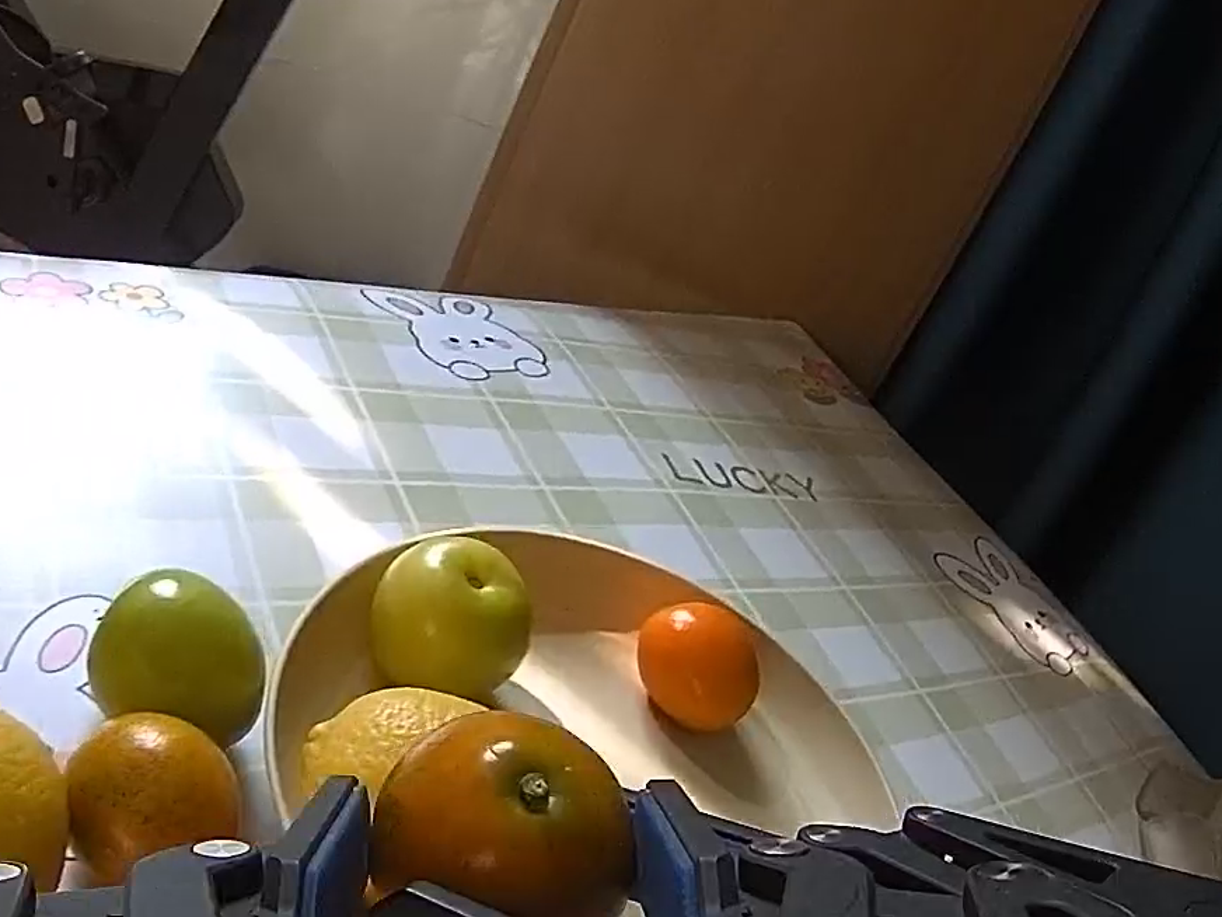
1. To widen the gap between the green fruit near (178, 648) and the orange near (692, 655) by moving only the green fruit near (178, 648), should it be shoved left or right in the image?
left
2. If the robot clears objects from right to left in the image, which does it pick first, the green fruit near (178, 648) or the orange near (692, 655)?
the orange
